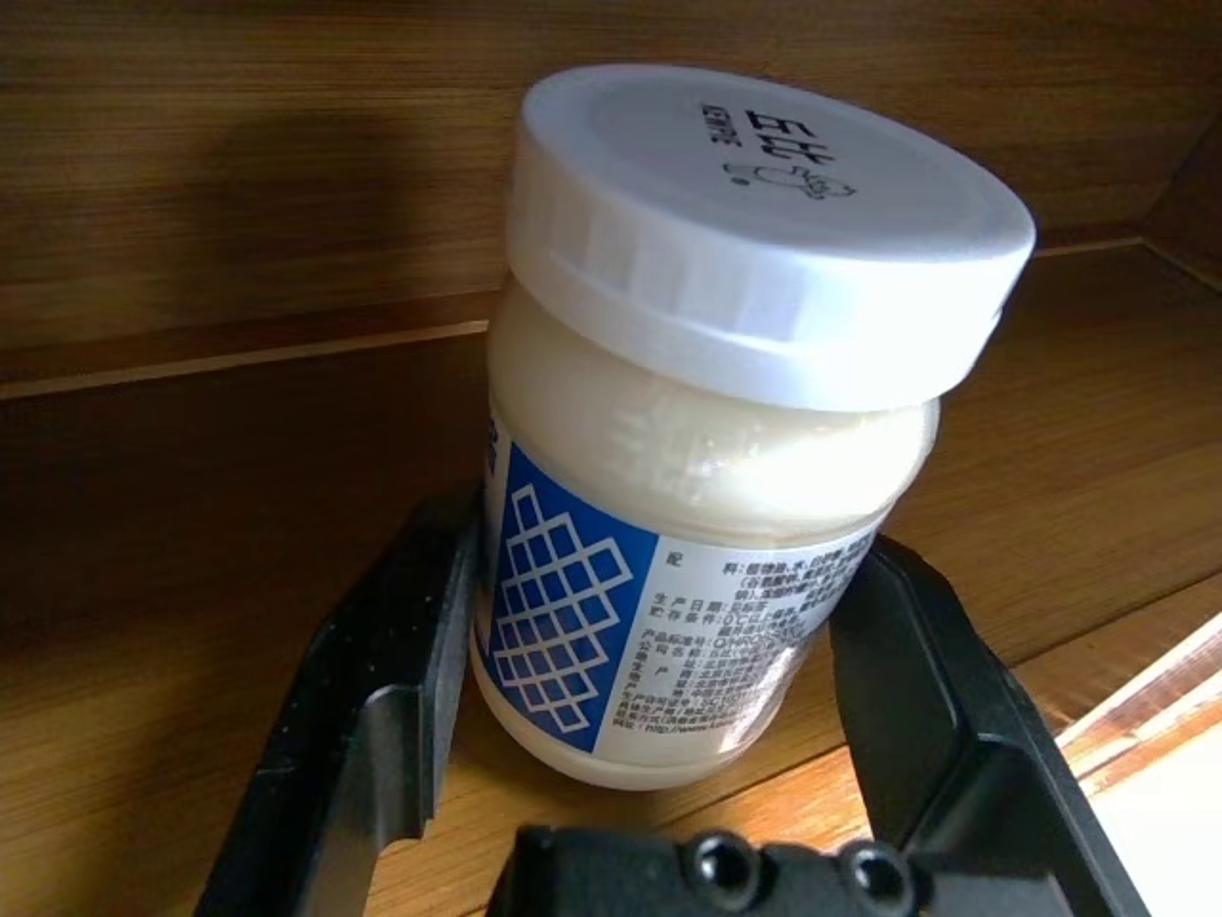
From this photo, how wide is the white bottle? Reply in plain English.

About 4.6 cm, judging by the image.

From end to end, how long is the white bottle? Reply in plain English.

Looks like 9.4 cm.

Guess how far the white bottle is from the lens. Reply in plain English.

The camera is 5.8 cm from the white bottle.

